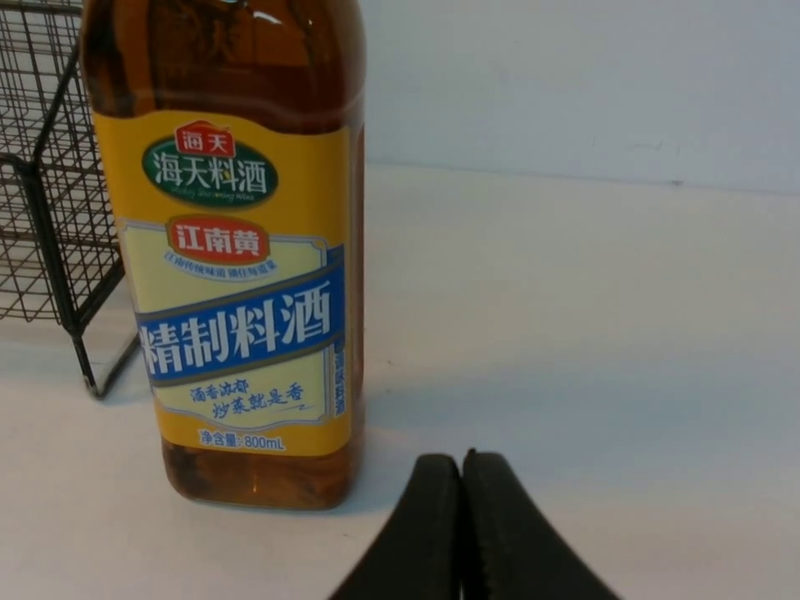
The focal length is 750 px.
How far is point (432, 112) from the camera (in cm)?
56.2
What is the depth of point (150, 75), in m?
0.197
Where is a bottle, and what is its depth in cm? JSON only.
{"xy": [226, 80], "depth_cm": 19.7}
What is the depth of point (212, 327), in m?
0.249
